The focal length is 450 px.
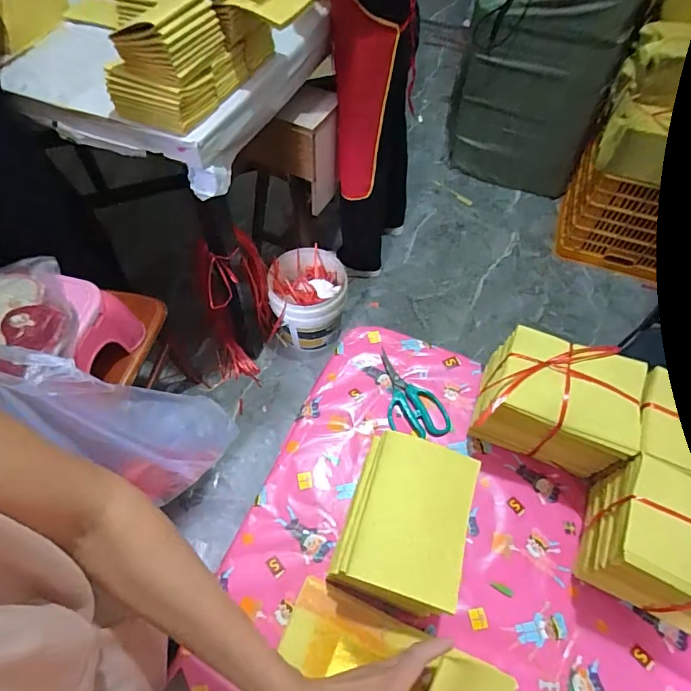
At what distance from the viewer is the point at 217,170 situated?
3.024 feet

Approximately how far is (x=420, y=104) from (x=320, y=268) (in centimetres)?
120.1

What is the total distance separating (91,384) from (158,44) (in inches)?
22.84

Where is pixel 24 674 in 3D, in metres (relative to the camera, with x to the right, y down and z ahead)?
(-0.153, 0.156, 0.216)

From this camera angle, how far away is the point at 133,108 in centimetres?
85.4

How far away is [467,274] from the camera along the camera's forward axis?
5.646 ft

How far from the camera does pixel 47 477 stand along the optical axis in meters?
0.273

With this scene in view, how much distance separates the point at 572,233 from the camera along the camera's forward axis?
5.455ft

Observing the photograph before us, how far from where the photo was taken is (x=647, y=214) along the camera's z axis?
1.488 meters

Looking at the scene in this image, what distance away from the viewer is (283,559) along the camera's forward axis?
54.6cm

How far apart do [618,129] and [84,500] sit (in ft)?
5.450

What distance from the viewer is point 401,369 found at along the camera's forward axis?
0.689 metres

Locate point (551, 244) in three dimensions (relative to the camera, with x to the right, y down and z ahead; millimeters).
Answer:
(789, -389, 1746)

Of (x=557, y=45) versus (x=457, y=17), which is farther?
(x=457, y=17)

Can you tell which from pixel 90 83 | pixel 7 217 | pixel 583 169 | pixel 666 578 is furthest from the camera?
pixel 583 169

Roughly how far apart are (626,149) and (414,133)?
0.939 meters

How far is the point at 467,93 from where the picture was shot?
167.3cm

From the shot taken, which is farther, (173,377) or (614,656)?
(173,377)

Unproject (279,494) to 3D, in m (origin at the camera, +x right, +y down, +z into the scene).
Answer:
(-0.086, 0.194, 0.590)

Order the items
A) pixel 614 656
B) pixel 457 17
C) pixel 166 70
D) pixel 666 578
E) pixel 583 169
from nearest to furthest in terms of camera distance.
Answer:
pixel 666 578 < pixel 614 656 < pixel 166 70 < pixel 583 169 < pixel 457 17

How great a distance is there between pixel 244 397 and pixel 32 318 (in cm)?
69.2

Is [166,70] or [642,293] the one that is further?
[642,293]

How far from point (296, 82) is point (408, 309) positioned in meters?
0.828
